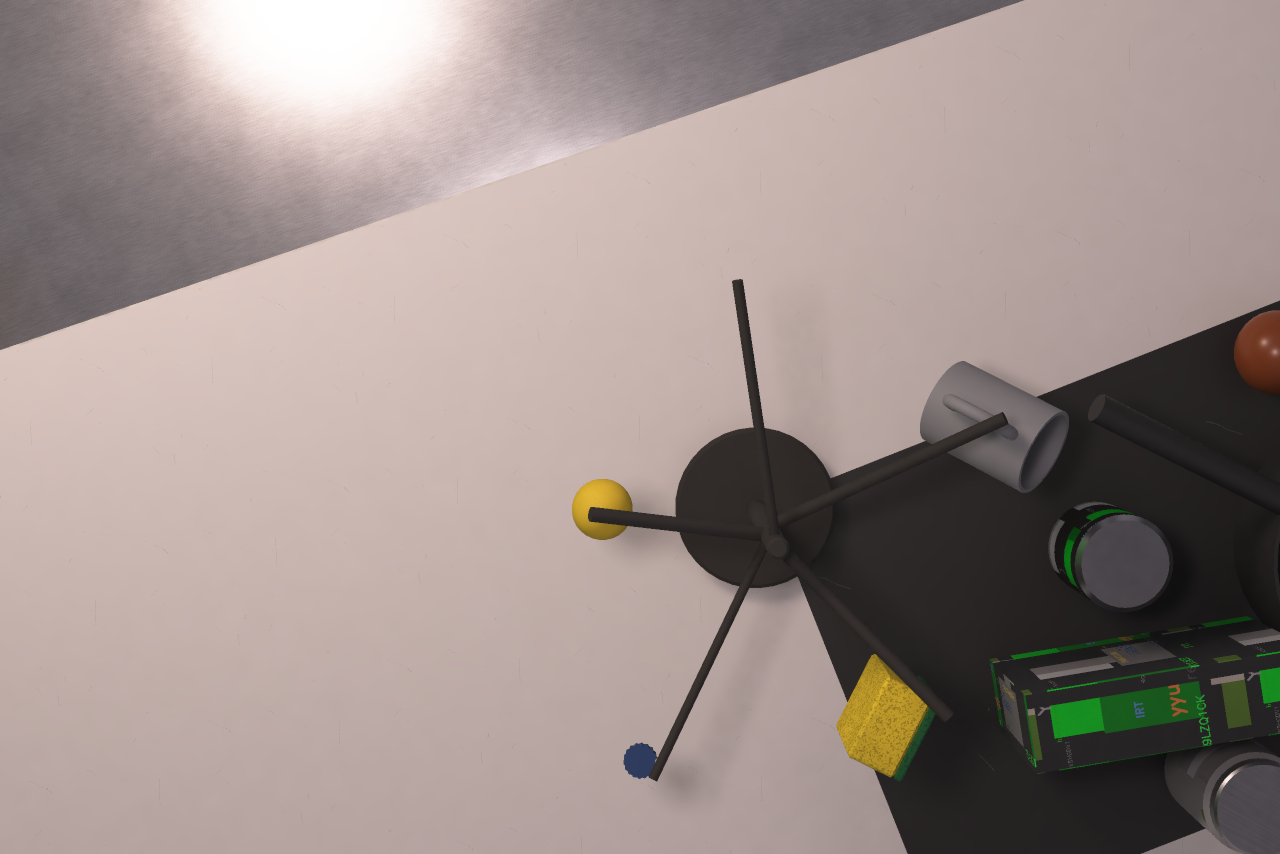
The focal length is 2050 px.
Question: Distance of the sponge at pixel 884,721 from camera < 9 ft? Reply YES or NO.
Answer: YES

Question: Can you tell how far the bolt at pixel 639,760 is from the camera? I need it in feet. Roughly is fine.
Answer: around 5 ft

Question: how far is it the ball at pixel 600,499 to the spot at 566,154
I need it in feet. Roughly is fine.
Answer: around 4 ft

